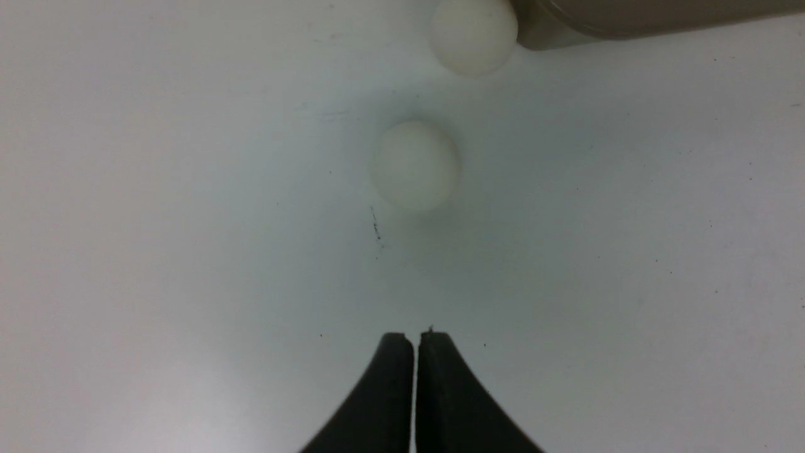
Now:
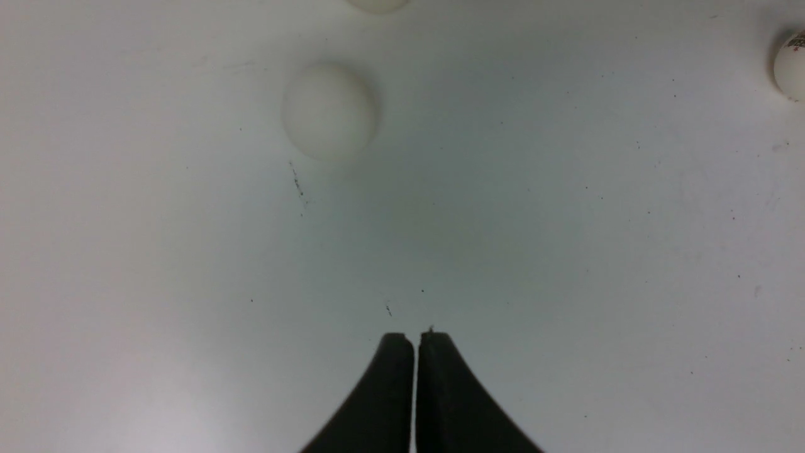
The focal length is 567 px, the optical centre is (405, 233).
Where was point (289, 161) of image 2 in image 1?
[371, 207]
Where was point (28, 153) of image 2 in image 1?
[136, 174]
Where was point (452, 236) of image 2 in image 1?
[519, 297]
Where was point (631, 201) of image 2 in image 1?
[700, 281]
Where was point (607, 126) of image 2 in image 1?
[682, 205]
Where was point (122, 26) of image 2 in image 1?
[235, 67]
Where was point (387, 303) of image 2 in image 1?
hidden
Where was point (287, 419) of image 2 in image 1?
out of view
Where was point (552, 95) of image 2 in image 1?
[630, 169]
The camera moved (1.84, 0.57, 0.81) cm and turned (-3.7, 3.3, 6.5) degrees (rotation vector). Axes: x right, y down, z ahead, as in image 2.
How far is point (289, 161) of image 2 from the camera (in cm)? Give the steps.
Match in image 1: (371, 207)
Lens distortion: small
With the camera's turn undone = (371, 207) rotated by (3.7, -3.3, -6.5) degrees = (333, 176)
Shift in x = 333 - 289 = 44 px
Pixels from centre = 333 - 405 = -72 px
Depth = (focal length * move right - pixels from centre * move ahead) / shift = (567 * 1.84 - (-72) * 0.81) / 44 = (1043.28 - (-58.32)) / 44 = 1101.6 / 44 = 25.0 cm
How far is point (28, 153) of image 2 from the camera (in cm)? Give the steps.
Match in image 1: (136, 174)
Lens distortion: small
With the camera's turn undone = (136, 174) rotated by (3.7, -3.3, -6.5) degrees = (85, 168)
Shift in x = 85 - 28 = 57 px
Pixels from centre = 85 - 405 = -320 px
Depth = (focal length * move right - pixels from centre * move ahead) / shift = (567 * 1.84 - (-320) * 0.81) / 57 = (1043.28 - (-259.2)) / 57 = 1302.48 / 57 = 22.9 cm
